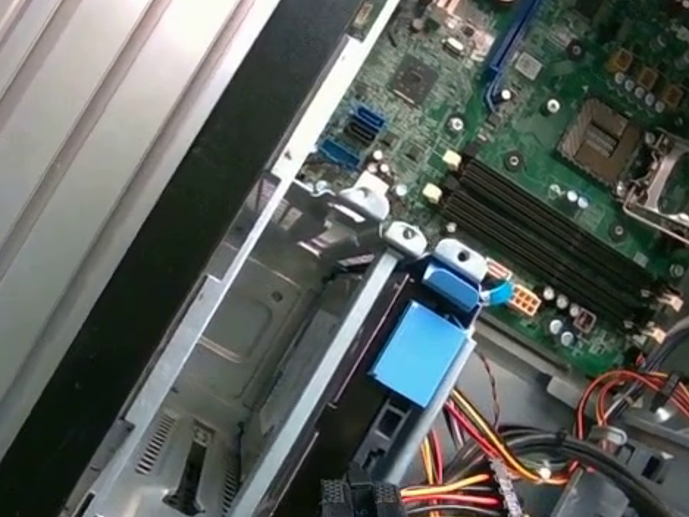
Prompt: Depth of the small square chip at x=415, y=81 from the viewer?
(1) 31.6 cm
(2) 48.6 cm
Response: 1

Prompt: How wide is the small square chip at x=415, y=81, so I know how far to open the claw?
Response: 2.1 cm

